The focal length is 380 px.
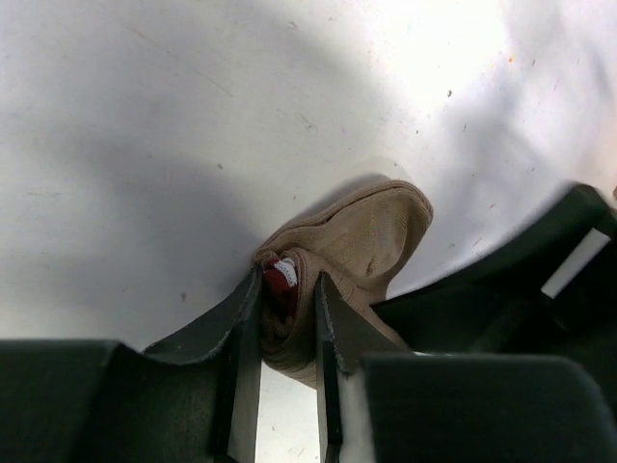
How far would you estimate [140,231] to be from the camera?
11.8 centimetres

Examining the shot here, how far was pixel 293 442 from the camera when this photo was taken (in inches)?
9.59

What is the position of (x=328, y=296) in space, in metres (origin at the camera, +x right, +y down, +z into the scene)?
(0.006, 0.019, 0.112)

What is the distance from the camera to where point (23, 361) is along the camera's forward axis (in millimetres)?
33

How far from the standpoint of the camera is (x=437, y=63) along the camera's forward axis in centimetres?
15.5

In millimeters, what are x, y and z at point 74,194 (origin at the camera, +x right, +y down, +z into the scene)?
(-63, -11, 102)

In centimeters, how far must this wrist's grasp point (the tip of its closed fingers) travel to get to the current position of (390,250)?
5.3

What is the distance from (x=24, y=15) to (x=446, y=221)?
203mm

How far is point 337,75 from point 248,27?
0.121 ft

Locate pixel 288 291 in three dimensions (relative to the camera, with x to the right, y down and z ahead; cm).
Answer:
(-0.7, 2.1, 13.6)

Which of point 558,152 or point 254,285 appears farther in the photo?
point 558,152

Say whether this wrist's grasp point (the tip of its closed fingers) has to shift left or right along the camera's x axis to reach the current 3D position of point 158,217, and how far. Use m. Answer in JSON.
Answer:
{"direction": "left", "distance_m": 0.041}

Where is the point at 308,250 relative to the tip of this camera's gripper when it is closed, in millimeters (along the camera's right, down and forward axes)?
(6, -11, 2)

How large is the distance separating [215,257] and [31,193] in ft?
0.196

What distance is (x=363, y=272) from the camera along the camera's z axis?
17.2cm

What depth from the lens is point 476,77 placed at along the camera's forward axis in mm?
174

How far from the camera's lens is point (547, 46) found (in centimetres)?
19.4

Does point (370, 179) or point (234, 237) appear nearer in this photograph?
point (234, 237)

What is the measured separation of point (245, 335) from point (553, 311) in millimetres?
138

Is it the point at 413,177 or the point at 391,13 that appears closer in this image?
the point at 391,13

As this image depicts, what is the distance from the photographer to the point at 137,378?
4.3cm

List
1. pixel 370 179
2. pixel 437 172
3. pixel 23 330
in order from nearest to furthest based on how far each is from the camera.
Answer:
pixel 23 330, pixel 370 179, pixel 437 172

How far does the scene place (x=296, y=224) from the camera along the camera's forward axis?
150 mm

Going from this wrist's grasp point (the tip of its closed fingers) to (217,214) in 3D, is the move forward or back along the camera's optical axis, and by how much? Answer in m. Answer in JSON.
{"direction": "back", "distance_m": 0.019}

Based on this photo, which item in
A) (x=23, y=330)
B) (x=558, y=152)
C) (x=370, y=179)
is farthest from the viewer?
(x=558, y=152)

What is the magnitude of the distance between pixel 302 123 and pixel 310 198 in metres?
0.031

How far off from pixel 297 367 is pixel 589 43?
0.796 ft
